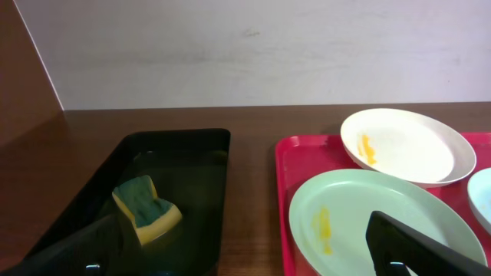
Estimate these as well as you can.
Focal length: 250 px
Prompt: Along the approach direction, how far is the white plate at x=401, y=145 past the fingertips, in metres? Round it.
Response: about 0.30 metres

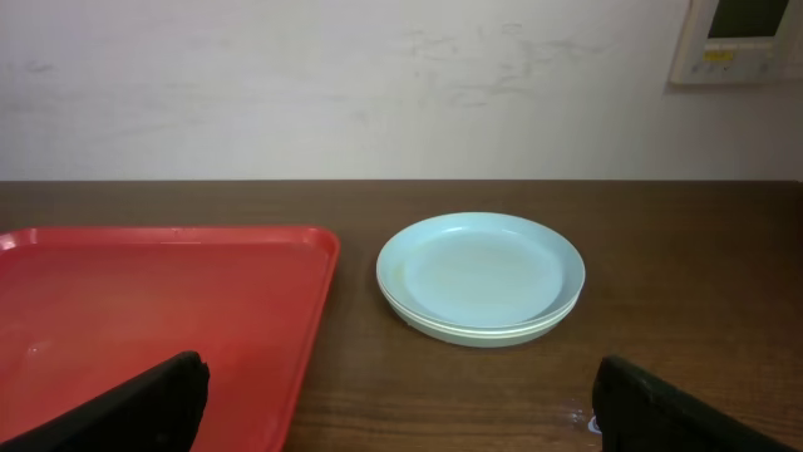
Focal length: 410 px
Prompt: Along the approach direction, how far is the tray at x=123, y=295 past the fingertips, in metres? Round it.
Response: about 0.25 metres

